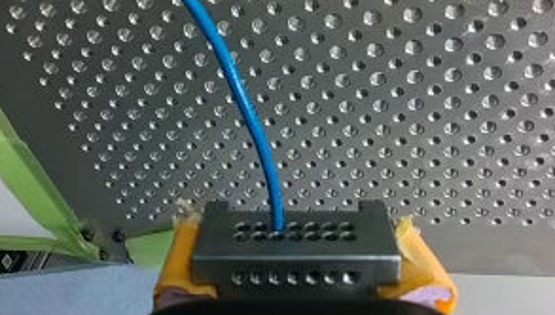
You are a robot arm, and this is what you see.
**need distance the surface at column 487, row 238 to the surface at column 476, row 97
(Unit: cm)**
roughly 13.5 centimeters

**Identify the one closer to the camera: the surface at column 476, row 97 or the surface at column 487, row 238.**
the surface at column 476, row 97

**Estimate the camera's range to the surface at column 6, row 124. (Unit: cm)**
roughly 40.7 centimeters

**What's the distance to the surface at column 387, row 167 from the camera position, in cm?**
roughly 37.3 centimeters

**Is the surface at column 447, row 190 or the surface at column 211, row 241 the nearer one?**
the surface at column 211, row 241

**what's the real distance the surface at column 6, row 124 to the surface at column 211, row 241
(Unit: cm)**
roughly 34.8 centimeters

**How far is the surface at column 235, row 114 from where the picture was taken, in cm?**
roughly 36.0 centimeters

